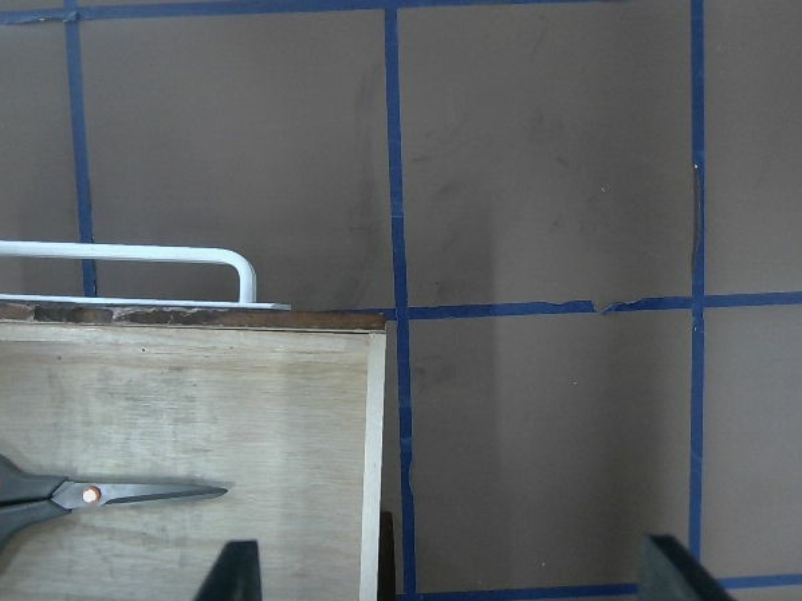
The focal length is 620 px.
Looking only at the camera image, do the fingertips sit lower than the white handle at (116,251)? yes
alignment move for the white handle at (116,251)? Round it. left 17 cm, then up 8 cm
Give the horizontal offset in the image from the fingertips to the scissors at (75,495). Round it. left 20 cm
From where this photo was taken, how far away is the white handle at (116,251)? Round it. 34 cm
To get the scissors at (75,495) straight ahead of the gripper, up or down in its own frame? down
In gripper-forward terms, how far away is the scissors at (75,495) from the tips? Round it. 20 cm
